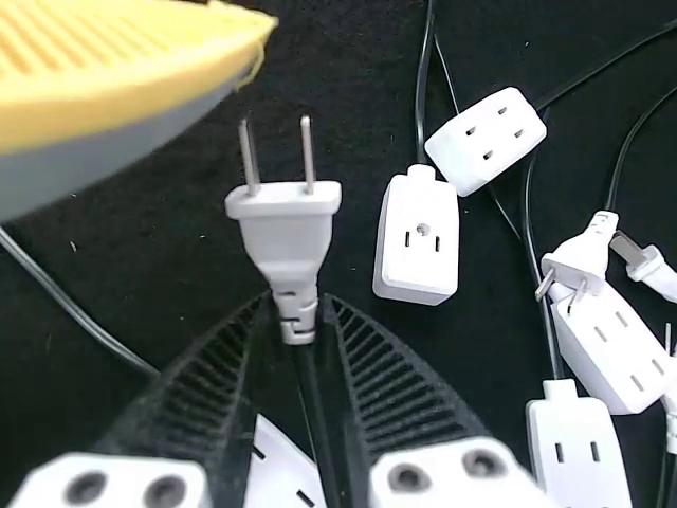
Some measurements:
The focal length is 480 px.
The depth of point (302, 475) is 16.0 cm.
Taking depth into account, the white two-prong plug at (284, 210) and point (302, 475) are 9.9 cm apart.
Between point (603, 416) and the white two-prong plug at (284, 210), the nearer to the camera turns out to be the white two-prong plug at (284, 210).
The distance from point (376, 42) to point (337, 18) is 2.1 cm.
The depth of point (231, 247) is 19.4 cm.
